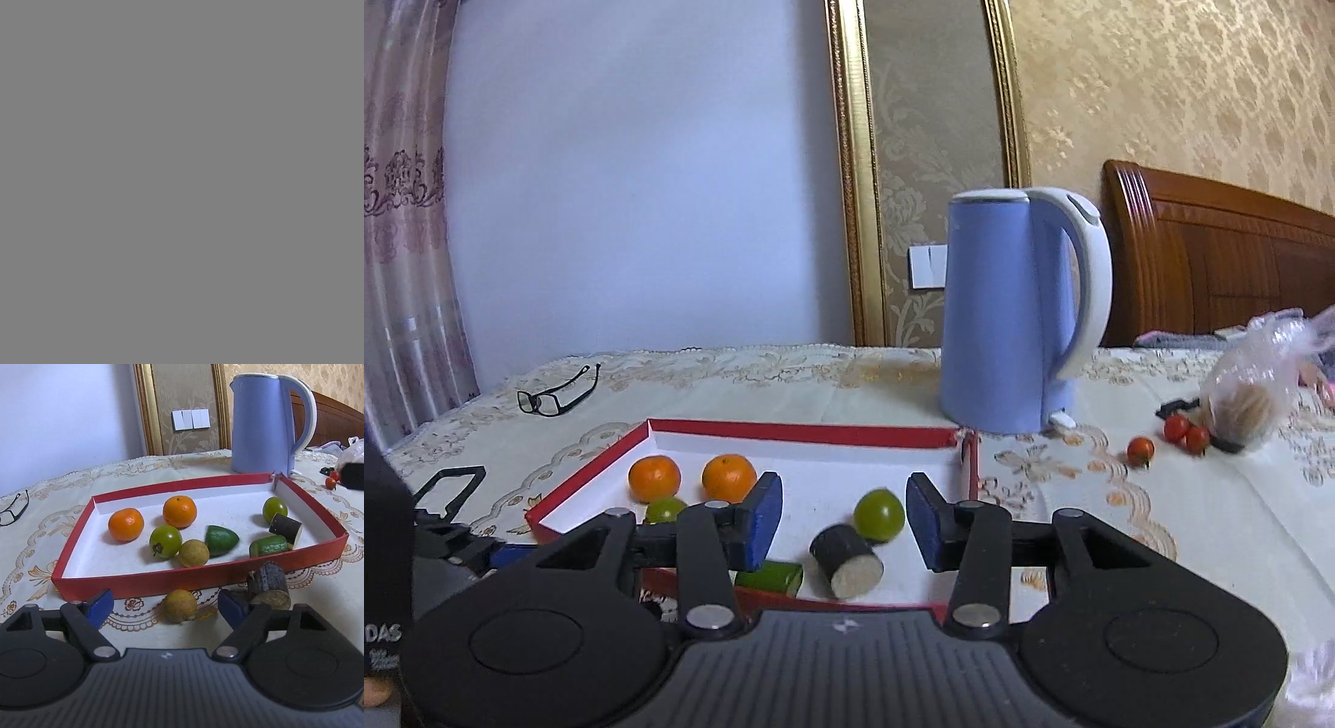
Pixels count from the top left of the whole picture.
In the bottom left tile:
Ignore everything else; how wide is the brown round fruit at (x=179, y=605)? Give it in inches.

Roughly 1 inch

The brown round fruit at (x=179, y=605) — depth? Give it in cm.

Roughly 15 centimeters

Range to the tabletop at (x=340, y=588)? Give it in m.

Roughly 0.15 meters

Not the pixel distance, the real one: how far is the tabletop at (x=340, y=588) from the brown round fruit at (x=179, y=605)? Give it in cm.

Roughly 17 centimeters

